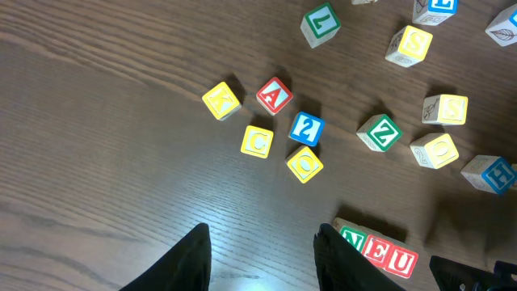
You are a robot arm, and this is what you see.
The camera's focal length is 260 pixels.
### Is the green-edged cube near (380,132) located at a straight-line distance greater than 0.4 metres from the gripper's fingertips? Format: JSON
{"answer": false}

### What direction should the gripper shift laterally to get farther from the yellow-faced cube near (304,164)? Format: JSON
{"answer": "left"}

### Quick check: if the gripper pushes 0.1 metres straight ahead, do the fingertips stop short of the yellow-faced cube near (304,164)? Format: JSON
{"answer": true}

